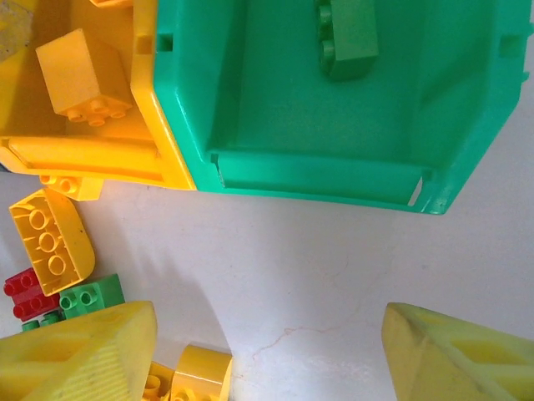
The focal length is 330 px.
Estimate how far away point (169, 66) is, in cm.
12.0
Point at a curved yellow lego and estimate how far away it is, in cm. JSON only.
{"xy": [50, 242], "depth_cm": 21.2}
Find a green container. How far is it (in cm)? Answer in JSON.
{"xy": [275, 100], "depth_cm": 18.9}
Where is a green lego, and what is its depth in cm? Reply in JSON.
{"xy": [346, 38], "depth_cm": 15.4}
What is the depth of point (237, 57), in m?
0.18
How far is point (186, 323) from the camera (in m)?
0.21
